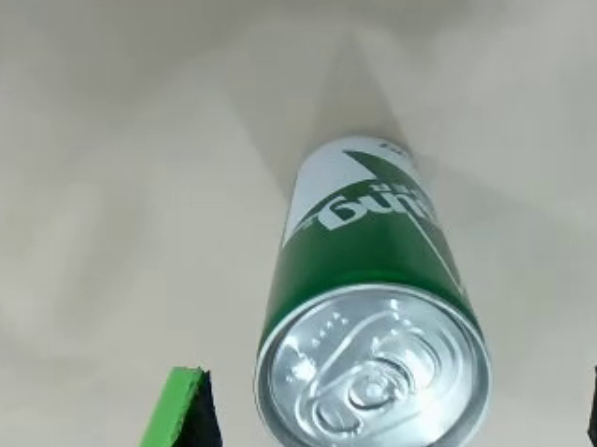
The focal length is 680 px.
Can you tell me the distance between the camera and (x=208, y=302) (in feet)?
0.944

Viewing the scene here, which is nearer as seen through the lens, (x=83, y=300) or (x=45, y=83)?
(x=45, y=83)

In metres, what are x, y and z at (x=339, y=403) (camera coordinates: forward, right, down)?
(0.147, 0.008, 0.040)

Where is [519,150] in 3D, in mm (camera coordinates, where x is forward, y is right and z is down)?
(257, 87, -29)

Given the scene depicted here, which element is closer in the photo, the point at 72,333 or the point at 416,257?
the point at 416,257

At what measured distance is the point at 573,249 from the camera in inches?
10.66

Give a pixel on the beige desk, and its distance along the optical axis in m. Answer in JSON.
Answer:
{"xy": [49, 105], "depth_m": 0.261}

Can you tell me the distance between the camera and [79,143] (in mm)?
266

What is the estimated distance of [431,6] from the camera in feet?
0.787

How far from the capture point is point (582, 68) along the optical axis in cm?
24.4

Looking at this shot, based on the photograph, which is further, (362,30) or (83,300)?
(83,300)

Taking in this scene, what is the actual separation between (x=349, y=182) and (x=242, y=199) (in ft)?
0.257

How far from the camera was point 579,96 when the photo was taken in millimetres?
248

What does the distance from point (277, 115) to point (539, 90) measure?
0.336 feet

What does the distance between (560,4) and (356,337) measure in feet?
0.549

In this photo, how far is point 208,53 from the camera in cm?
25.1

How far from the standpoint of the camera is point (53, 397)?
312 mm

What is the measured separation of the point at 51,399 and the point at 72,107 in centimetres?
14.4
